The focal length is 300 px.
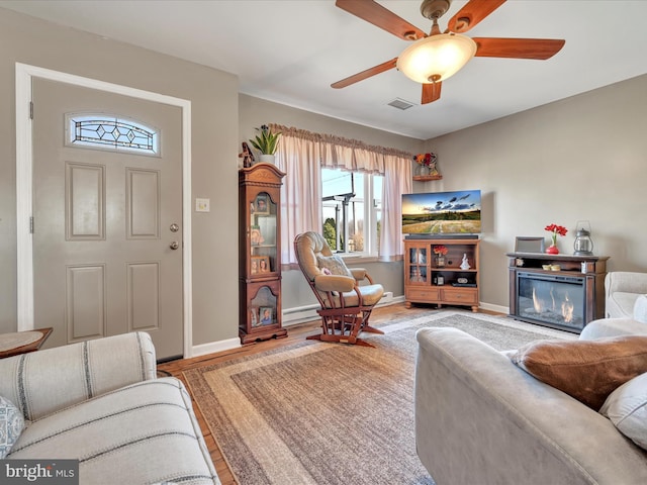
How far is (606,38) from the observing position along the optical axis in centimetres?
235

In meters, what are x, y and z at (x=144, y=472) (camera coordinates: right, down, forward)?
(-0.43, 0.55, 0.71)

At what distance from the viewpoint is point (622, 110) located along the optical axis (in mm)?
3057

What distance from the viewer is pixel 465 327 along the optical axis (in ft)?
10.9

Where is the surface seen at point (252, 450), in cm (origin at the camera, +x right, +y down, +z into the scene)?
(-35, 102, 147)

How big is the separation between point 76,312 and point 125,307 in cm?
30

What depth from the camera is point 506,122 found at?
394 centimetres

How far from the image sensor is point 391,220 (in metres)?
4.39

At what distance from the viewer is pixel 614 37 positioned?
2338 millimetres

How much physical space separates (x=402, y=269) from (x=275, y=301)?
2.28 metres

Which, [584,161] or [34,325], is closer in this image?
[34,325]

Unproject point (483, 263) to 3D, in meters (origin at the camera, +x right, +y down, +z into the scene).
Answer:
(2.28, 0.30, 4.25)

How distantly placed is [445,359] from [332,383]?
130 centimetres

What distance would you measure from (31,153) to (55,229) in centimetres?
54

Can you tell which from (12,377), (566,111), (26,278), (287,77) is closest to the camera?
(12,377)

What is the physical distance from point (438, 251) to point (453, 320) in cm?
111

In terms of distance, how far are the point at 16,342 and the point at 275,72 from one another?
271 centimetres

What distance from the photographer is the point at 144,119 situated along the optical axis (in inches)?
95.5

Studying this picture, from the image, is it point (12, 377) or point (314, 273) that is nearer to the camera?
point (12, 377)

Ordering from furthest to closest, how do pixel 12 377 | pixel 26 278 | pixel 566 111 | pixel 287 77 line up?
pixel 566 111 > pixel 287 77 > pixel 26 278 > pixel 12 377

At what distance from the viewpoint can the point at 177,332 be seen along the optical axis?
2.58 metres

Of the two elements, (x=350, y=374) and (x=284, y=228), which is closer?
(x=350, y=374)

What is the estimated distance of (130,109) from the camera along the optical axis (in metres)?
2.38
